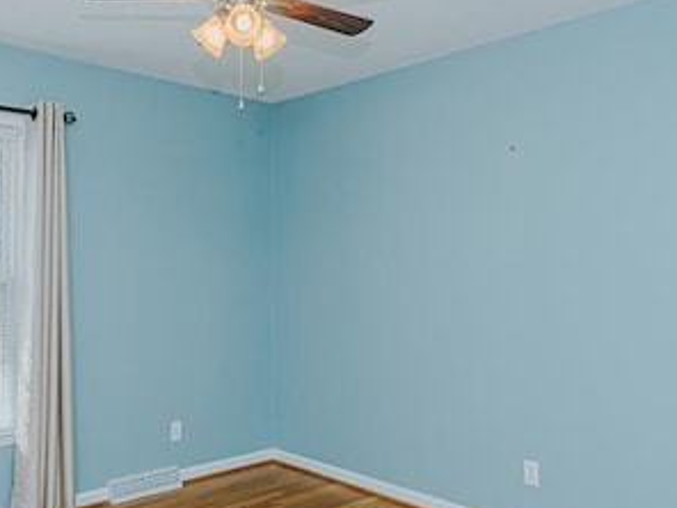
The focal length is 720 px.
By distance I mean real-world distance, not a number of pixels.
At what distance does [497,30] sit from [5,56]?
8.45ft

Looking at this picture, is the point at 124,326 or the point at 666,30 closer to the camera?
the point at 666,30

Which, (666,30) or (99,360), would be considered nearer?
(666,30)

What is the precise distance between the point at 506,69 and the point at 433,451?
7.01 feet

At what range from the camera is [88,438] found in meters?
4.02

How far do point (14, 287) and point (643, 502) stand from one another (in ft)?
10.6

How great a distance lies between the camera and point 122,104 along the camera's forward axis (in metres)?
4.22

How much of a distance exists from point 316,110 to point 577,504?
2807 mm

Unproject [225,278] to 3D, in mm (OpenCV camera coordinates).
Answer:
(-779, 163, 4810)

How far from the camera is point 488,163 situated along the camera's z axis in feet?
13.0

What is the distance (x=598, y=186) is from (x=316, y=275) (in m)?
1.94

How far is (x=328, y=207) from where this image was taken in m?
4.80

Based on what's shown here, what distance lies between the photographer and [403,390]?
435cm

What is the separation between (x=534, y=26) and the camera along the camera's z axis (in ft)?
12.3

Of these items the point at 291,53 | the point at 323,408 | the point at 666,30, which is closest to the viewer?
the point at 666,30

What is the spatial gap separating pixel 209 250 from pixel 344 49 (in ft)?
5.24

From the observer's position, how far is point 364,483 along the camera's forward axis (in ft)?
14.8

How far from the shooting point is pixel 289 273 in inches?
199

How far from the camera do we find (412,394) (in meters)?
4.31

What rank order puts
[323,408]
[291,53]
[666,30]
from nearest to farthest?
[666,30]
[291,53]
[323,408]

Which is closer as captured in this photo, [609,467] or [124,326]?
[609,467]

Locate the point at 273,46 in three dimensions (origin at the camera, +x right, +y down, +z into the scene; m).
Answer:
(-0.21, -0.65, 2.26)

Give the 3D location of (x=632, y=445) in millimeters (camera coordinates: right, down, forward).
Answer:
(1304, 863, 3437)
